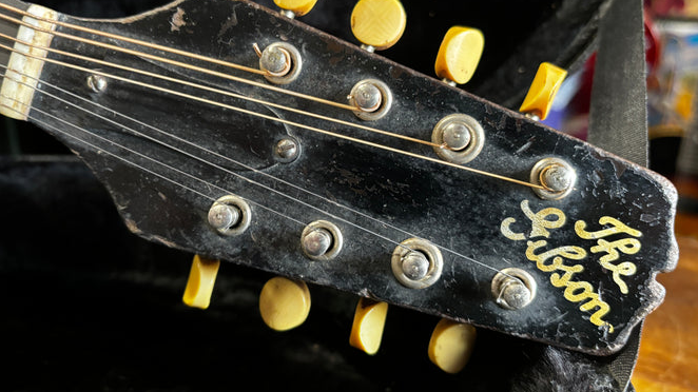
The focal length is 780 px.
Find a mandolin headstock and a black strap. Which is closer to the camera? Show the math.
Mandolin headstock: pixel (356, 170), depth ≈ 20.2 cm
Black strap: pixel (623, 104), depth ≈ 22.3 cm
Compare the depths: 20.2 < 22.3
Answer: mandolin headstock
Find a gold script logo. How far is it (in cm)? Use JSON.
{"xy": [576, 253], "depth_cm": 19.2}
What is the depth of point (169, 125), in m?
0.210
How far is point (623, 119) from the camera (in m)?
0.221
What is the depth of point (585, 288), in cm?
19.2
